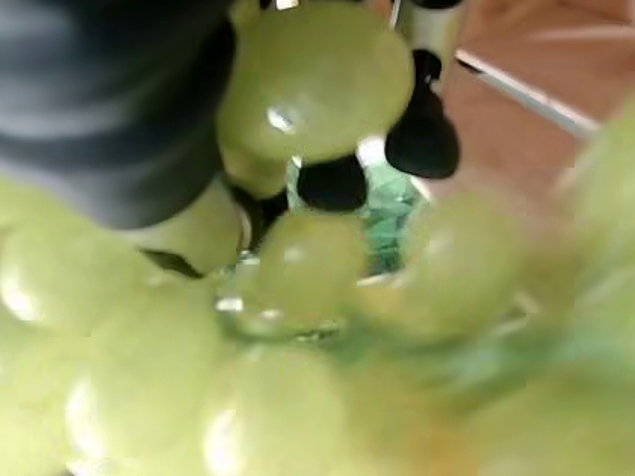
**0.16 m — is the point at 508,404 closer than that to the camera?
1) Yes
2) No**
1

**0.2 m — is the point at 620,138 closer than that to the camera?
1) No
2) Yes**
2

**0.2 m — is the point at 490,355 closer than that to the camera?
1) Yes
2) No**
1

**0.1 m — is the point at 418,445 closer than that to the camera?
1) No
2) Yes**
2

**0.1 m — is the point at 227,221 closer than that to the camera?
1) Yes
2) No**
1

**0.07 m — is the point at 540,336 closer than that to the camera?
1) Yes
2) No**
2

